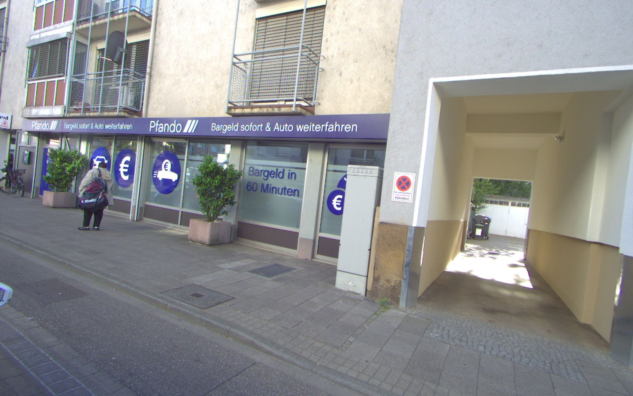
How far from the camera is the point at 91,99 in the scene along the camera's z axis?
11.1 metres

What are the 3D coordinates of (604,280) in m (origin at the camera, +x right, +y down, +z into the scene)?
(4.12, 1.01, 4.68)

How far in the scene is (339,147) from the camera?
22.1 feet

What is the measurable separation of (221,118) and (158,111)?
3.04 meters

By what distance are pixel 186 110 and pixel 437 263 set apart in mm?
7381

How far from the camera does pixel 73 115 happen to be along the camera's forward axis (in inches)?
413

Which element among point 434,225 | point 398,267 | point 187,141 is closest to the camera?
point 398,267

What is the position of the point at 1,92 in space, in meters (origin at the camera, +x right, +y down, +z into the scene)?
(-14.18, -4.92, 14.59)

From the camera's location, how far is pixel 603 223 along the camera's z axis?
15.6 ft

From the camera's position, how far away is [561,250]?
6.96 m

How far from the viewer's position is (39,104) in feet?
38.3

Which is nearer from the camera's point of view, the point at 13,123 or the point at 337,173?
the point at 337,173

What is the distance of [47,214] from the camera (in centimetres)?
935

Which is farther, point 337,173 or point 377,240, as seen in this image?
point 337,173

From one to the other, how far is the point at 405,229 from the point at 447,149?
2.67 m

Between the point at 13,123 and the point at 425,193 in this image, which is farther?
the point at 13,123

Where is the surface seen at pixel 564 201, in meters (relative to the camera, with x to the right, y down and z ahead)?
(5.22, -0.11, 6.87)

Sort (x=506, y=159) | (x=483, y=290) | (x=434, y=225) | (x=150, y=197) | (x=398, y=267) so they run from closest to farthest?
1. (x=398, y=267)
2. (x=434, y=225)
3. (x=483, y=290)
4. (x=150, y=197)
5. (x=506, y=159)

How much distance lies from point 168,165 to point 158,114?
58.4 inches

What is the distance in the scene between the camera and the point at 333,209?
6803 millimetres

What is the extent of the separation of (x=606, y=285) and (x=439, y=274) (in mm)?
3026

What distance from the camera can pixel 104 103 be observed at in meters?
9.67

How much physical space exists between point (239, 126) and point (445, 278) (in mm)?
5588
